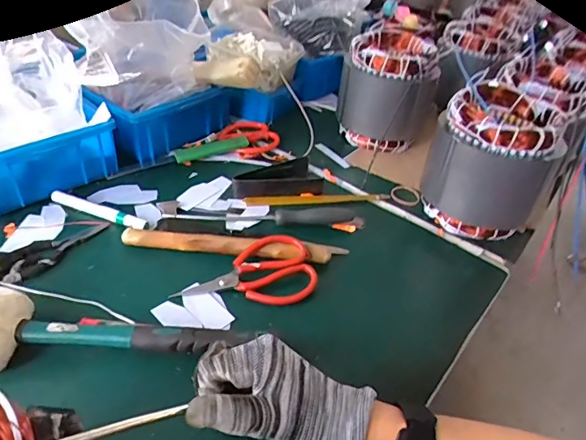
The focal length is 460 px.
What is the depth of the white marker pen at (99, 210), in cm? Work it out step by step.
Opposite edges: (51, 194), (146, 226)
True size across the line of sight ≈ 13.1 cm
Apparent size = √((146 - 51)² + (226 - 194)²) = 100 px
Depth = focal length × true size / apparent size = 460 × 13.1 / 100 = 60.3 cm
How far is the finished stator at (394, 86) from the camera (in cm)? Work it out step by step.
Opposite edges: (388, 22), (388, 152)
True size across the line of sight ≈ 22.2 cm
Apparent size = 152 - 22 = 130 px
Depth = focal length × true size / apparent size = 460 × 22.2 / 130 = 78.6 cm
